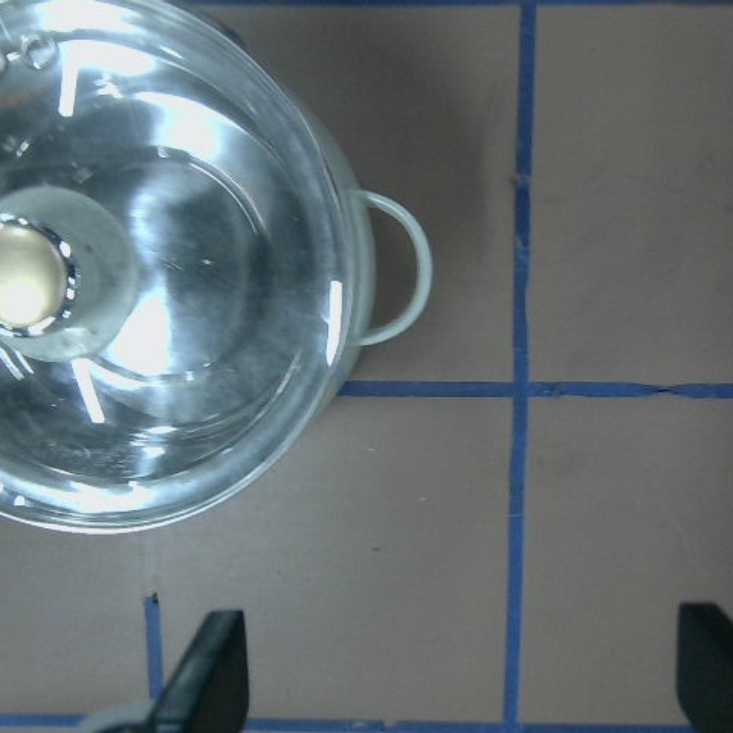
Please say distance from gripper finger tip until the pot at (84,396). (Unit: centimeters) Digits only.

29.0

